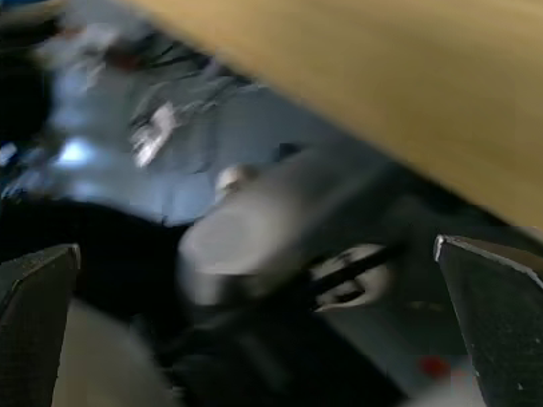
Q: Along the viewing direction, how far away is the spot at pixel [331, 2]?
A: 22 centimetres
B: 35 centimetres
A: B: 35 centimetres
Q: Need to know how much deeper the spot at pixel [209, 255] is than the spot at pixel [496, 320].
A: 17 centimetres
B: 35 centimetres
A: B: 35 centimetres
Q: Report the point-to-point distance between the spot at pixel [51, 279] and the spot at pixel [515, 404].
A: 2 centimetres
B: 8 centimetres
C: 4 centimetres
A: B: 8 centimetres
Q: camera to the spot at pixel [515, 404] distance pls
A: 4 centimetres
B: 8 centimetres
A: B: 8 centimetres
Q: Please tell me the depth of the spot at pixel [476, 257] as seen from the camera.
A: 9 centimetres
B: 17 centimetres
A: A: 9 centimetres
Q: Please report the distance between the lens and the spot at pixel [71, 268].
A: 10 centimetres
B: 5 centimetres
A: A: 10 centimetres
